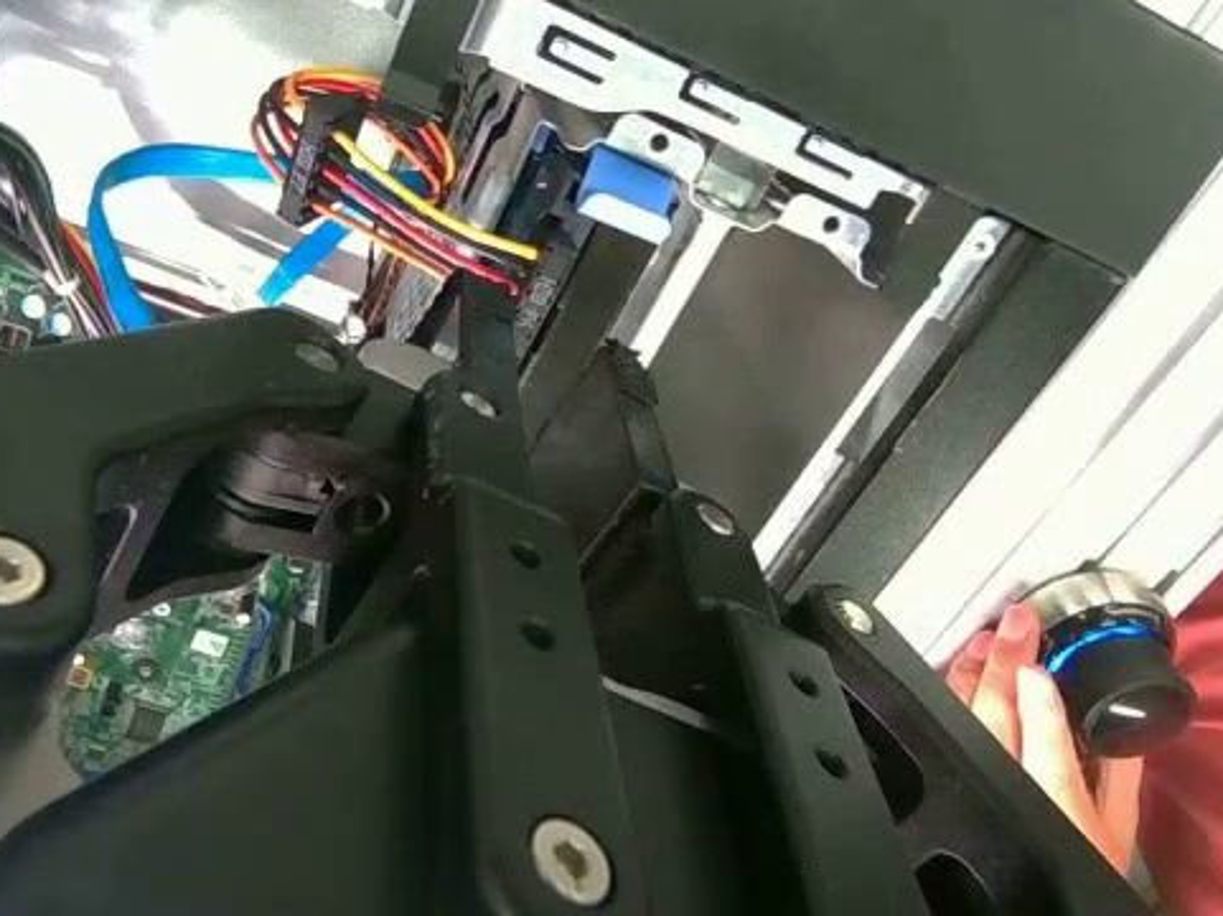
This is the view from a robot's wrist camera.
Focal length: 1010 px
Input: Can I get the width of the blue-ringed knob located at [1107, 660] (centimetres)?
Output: 5.4 cm
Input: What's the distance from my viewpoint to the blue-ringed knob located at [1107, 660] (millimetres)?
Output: 407 mm
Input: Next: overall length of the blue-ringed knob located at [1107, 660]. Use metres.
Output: 0.077 m
